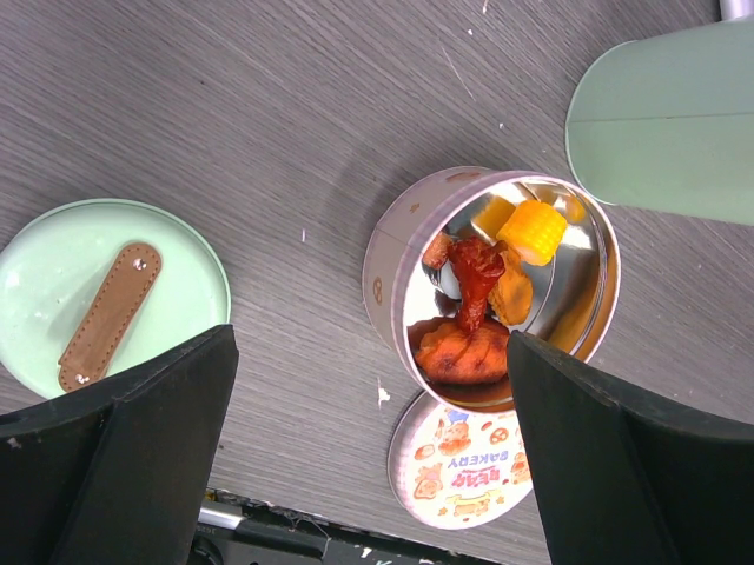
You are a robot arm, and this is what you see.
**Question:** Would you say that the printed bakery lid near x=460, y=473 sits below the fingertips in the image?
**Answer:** yes

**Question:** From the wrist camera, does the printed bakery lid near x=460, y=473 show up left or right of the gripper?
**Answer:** right

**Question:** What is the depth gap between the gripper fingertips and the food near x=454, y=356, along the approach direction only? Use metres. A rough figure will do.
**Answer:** 0.06 m

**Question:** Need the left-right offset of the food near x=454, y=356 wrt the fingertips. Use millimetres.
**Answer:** 48 mm right

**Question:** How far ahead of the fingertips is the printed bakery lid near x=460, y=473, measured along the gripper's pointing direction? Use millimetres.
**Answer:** 23 mm

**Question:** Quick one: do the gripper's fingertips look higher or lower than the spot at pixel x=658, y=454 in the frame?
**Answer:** higher

